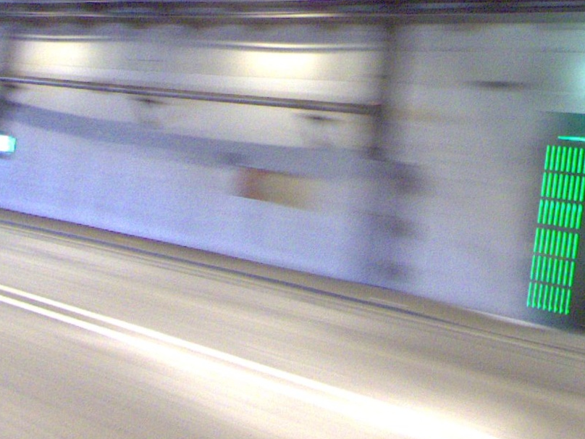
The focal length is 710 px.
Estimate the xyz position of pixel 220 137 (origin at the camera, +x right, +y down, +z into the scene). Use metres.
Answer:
(-1.22, -1.40, 13.01)

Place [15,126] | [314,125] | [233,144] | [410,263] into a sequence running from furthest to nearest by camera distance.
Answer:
[15,126]
[233,144]
[314,125]
[410,263]

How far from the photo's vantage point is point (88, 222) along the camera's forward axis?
1501cm

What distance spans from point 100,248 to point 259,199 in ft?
8.52

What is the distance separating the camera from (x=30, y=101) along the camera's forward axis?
53.3ft

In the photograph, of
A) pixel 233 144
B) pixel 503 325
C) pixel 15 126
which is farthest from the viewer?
pixel 15 126

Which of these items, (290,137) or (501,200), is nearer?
(501,200)

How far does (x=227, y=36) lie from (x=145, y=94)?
1.83 meters

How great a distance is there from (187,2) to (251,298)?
21.5ft

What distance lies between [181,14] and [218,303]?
23.6 ft

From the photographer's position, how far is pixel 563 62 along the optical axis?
9077 mm

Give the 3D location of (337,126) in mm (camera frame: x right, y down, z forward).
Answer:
(736, -1430, 11463)

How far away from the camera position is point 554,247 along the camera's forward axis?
902cm

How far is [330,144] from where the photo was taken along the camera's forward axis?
37.8ft

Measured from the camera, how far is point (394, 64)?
36.7ft

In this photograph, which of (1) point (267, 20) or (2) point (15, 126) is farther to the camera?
(2) point (15, 126)

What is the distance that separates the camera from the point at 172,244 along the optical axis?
13.6 meters

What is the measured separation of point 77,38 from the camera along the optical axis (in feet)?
51.0

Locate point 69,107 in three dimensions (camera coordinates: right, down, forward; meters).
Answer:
(-4.41, -2.20, 15.53)

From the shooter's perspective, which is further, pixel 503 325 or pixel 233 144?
pixel 233 144

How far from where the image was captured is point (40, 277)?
8.97 metres

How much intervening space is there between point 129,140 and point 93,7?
2810 mm

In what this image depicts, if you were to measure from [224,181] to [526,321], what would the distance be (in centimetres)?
598
